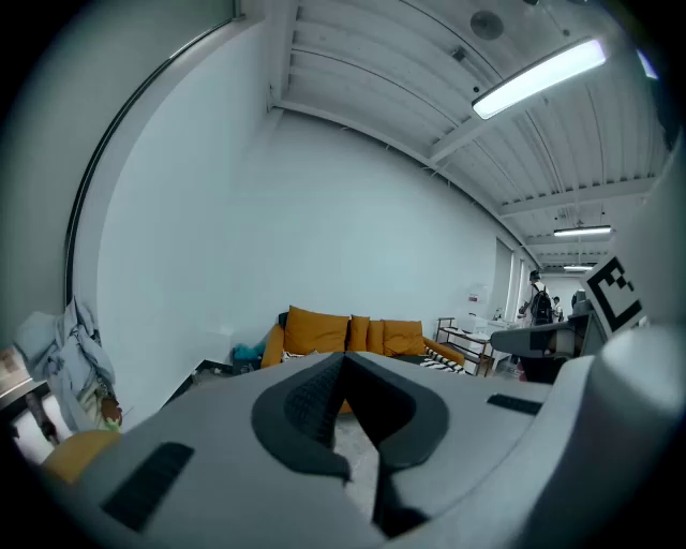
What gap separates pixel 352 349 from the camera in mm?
1350

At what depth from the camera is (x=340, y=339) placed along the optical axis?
1.303 m

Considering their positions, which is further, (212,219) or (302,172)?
(302,172)

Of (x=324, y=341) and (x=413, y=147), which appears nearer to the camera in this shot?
(x=324, y=341)

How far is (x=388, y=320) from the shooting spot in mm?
1643

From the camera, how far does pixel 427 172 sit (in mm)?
1843

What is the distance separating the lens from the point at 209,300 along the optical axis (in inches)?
45.69

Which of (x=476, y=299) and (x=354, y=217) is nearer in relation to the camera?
(x=354, y=217)

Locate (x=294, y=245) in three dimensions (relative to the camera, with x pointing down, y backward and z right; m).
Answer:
(-0.250, -1.392, -0.426)

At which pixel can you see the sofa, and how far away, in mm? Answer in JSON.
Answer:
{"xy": [319, 329], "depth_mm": 1273}

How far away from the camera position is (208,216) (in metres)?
0.952

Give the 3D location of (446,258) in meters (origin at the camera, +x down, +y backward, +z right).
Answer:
(-0.188, -1.934, 1.393)

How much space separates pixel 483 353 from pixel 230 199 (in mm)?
2812

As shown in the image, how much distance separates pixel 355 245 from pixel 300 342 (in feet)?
3.310

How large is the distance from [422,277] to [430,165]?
4.683ft

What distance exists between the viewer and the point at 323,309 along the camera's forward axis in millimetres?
1477

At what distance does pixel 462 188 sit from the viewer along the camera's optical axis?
1.853m

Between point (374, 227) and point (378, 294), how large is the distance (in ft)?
2.265
